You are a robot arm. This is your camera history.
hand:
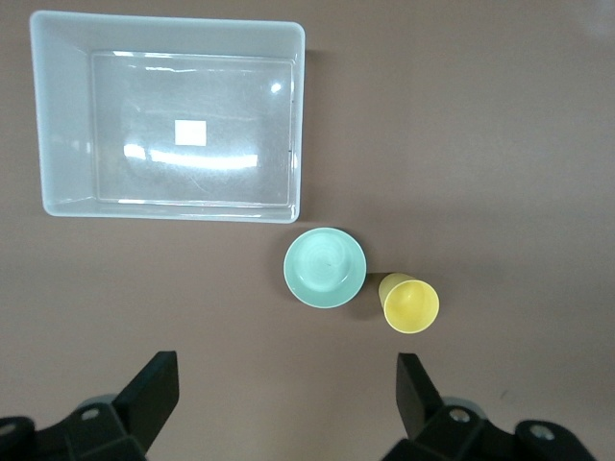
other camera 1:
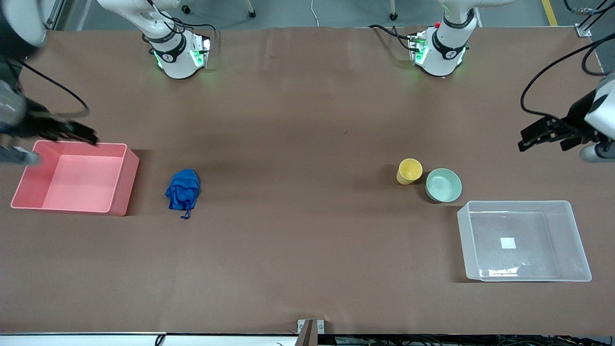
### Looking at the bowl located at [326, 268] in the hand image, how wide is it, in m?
Around 0.122m across.

